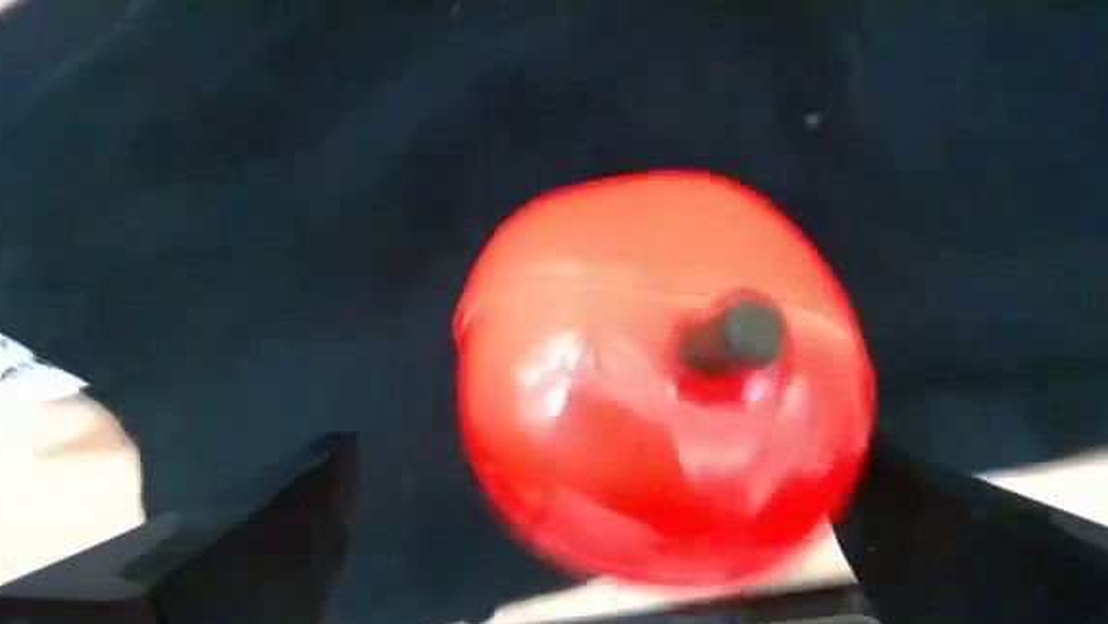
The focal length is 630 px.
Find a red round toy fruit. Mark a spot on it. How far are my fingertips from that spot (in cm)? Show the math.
Where the fingertips would meet: at (598, 455), depth: about 10.9 cm
Red round toy fruit: at (668, 386), depth: about 7.1 cm
Forward = object depth - fingertip depth = 7.1 - 10.9 = -3.8 cm
Right of the fingertips: about 0.4 cm
Down from the fingertips: about -1.4 cm
Distance = sqrt(forward^2 + right^2 + down^2) = sqrt((-3.8)^2 + 0.4^2 + (-1.4)^2) = 4.1 cm
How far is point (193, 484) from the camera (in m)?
0.144
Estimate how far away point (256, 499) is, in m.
0.077
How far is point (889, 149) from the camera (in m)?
0.086
